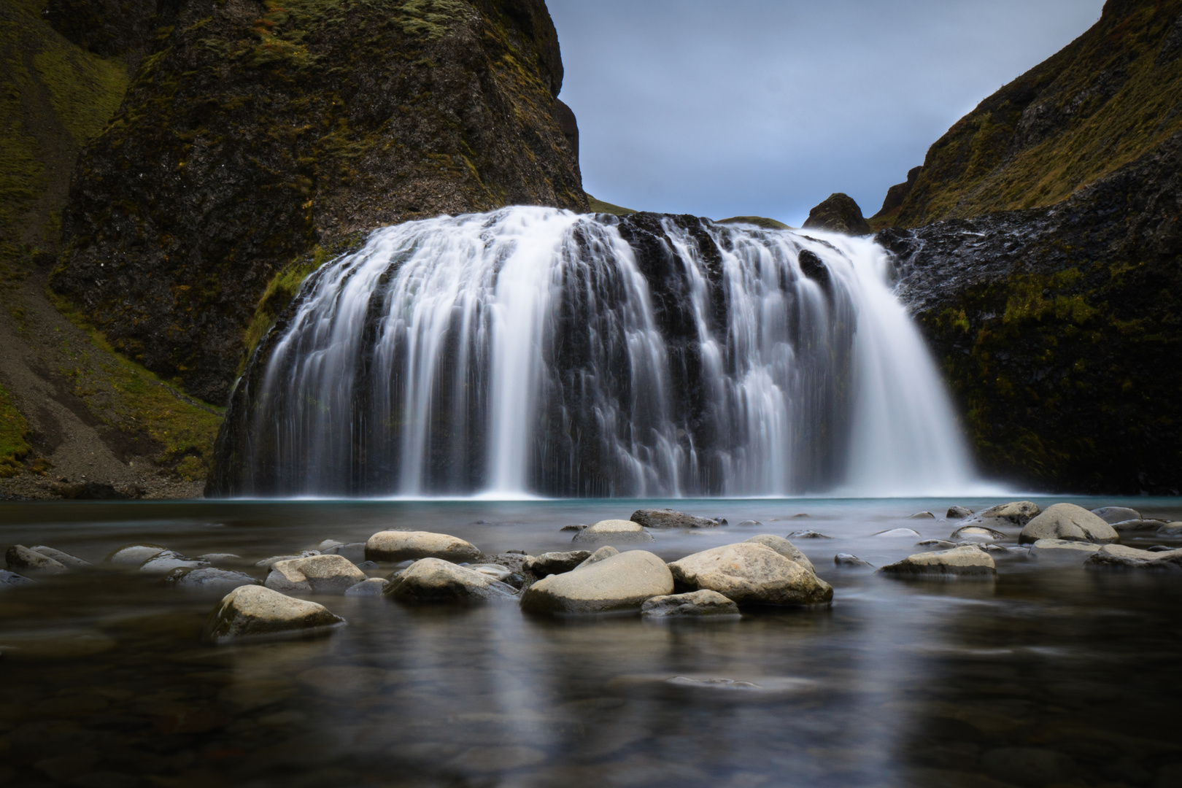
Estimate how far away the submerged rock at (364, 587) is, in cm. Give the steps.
Edge pixels: (344, 593), (388, 582)
Physical span ≈ 31.8 cm
Apparent span = √((388 − 344)² + (593 − 582)²) = 45 px
Focal length ≈ 710 px
Depth = focal length × physical span ÷ apparent span = 710 × 31.8 ÷ 45 = 501.7 cm
